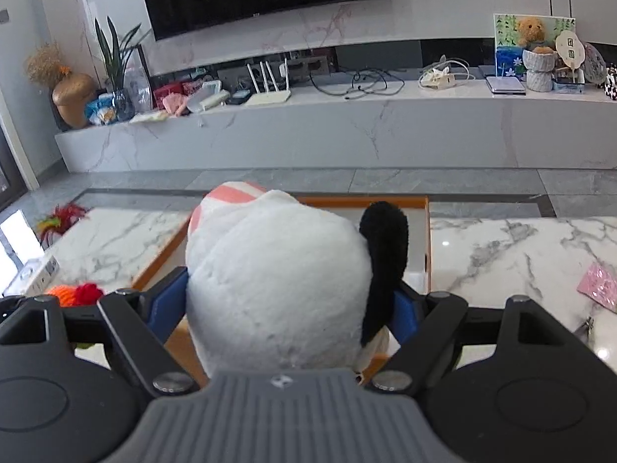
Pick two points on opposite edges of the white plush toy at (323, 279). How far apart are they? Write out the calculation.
Real span ≈ 6.7 cm
Edge pixels: (189, 279), (400, 279)
Span in the image = 400 - 189 = 211 px
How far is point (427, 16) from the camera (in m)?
1.356
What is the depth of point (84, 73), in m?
2.150
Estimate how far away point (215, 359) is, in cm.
10.5
